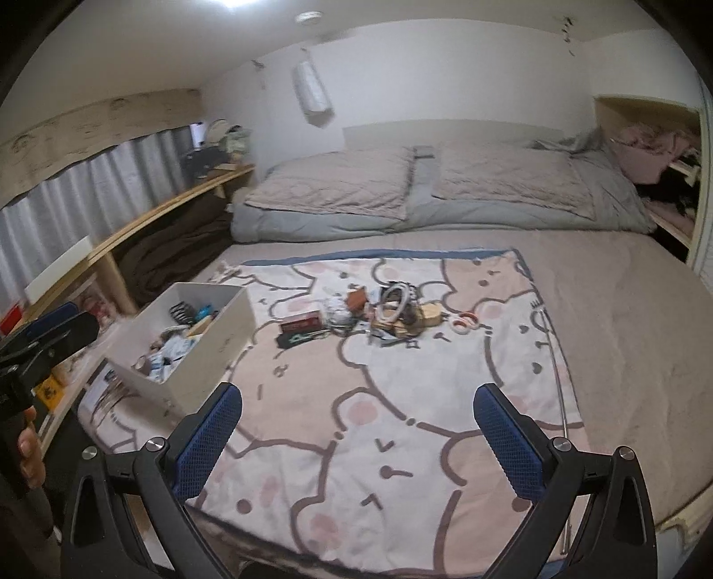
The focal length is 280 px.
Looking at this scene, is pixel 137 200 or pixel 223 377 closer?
pixel 223 377

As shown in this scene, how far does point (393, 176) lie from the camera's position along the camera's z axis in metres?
1.01

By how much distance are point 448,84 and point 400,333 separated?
1.23 meters

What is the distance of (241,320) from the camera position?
1.908 feet

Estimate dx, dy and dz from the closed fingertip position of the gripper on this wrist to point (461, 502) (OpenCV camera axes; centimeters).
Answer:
(12.2, 19.7, 12.1)

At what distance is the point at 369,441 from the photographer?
0.35m

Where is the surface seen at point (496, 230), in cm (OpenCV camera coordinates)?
(49.9, -27.7, 88.2)

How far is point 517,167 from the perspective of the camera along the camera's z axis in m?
0.85

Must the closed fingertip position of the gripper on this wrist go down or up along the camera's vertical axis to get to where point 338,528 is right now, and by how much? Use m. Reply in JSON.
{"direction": "down", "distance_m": 0.228}

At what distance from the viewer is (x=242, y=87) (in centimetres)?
106.5

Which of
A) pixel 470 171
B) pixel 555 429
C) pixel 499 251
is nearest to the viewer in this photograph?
pixel 555 429

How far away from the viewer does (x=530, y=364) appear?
0.39 m

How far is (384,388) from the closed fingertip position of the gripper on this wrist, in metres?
0.32

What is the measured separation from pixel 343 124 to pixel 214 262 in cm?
91.2

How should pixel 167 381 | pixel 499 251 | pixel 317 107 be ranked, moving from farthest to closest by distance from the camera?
1. pixel 317 107
2. pixel 499 251
3. pixel 167 381

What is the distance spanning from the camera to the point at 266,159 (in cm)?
134.5

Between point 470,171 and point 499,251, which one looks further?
point 470,171

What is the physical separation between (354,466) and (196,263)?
3.052 feet

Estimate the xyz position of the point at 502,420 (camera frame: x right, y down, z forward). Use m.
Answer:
(0.049, 0.039, 0.079)

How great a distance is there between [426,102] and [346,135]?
17.27 inches

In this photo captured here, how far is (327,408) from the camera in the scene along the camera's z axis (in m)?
0.41

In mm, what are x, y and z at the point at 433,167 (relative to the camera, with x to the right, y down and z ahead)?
(332, -619, 1085)

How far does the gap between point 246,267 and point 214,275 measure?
117mm

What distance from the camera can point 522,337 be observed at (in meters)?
0.44

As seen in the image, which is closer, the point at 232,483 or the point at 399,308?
the point at 232,483

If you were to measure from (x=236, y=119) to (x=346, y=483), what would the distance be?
5.673 feet

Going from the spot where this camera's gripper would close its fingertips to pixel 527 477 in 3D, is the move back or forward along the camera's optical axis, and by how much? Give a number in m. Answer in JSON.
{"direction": "back", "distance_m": 0.070}
